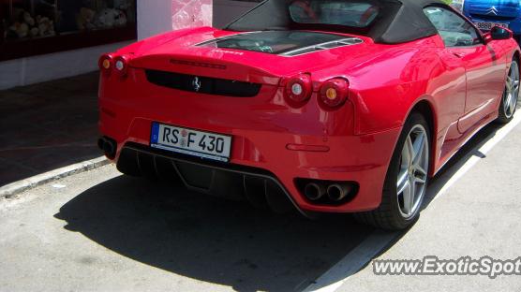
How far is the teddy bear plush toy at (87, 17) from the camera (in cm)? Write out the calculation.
Opposite edges: (86, 7), (86, 29)
Physical size ≈ 29.4 cm
Size in the image = 29 − 7 = 22 px
Focal length ≈ 660 px
Depth = focal length × physical size ÷ size in the image = 660 × 29.4 ÷ 22 = 882.0 cm
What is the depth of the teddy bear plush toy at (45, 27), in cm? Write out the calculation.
Opposite edges: (42, 15), (42, 37)
Physical size ≈ 26.8 cm
Size in the image = 37 − 15 = 22 px
Depth = focal length × physical size ÷ size in the image = 660 × 26.8 ÷ 22 = 804.0 cm
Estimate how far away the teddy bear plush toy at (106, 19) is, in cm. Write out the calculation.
Opposite edges: (94, 20), (114, 20)
Physical size ≈ 26.7 cm
Size in the image = 114 − 94 = 20 px
Depth = focal length × physical size ÷ size in the image = 660 × 26.7 ÷ 20 = 881.1 cm
